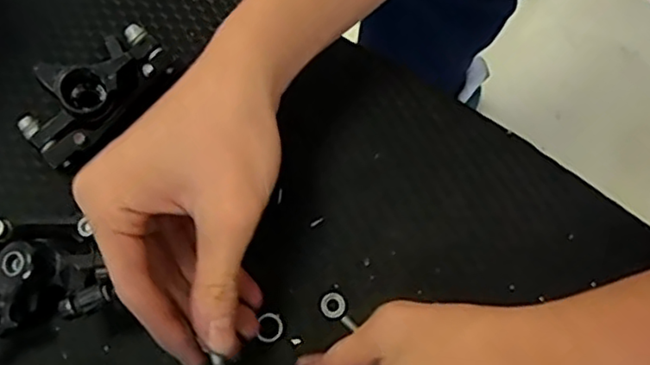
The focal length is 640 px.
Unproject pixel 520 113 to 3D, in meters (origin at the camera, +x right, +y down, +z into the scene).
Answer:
(0.261, -0.093, 0.870)

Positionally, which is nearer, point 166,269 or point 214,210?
point 214,210

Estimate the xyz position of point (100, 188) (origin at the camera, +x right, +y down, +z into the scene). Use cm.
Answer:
(-9.1, 0.2, 25.7)

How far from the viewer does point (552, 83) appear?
88.7cm

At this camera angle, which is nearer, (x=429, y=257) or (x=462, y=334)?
(x=462, y=334)

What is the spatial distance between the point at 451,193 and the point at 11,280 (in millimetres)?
220

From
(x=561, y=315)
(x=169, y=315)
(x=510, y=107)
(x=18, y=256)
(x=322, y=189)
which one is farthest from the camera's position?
(x=510, y=107)

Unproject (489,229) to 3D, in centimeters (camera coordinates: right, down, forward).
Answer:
(8.4, 2.4, 33.5)

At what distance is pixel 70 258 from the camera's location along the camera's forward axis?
310 millimetres

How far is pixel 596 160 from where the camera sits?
858 millimetres

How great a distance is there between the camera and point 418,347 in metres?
0.248

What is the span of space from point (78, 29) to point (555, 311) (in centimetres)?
29.2

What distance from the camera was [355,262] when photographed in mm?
331

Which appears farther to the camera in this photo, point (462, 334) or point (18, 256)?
point (18, 256)

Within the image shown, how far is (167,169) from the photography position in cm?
25.7

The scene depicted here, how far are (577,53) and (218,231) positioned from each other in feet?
2.543

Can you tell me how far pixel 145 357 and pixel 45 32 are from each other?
19.2cm

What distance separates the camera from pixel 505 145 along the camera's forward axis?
35.4 centimetres

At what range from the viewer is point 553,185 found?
34.6cm

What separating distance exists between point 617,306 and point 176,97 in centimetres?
18.9

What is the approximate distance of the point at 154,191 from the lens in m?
0.261

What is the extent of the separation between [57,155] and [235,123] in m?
0.125

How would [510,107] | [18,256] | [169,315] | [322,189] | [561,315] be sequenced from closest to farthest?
[561,315] → [169,315] → [18,256] → [322,189] → [510,107]
